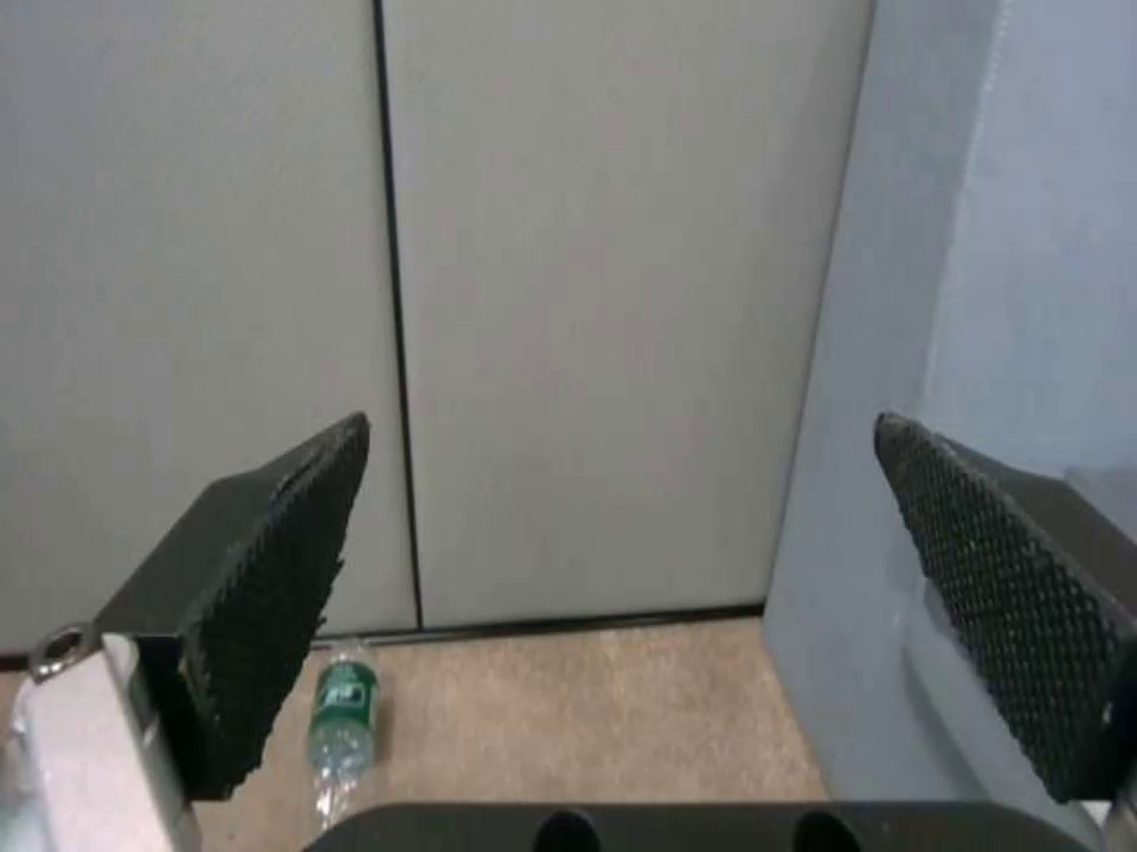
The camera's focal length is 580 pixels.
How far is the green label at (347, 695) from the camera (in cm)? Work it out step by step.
Real size ≈ 5.7 cm
Edge pixels: (315, 694), (377, 696)
Size in the image = sqrt((377 - 315)^2 + (696 - 694)^2) = 62 px
Depth = focal length * real size / size in the image = 580 * 5.7 / 62 = 53.3 cm
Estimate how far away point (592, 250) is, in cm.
49.7
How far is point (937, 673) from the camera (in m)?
0.389
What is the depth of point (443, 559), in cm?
60.8
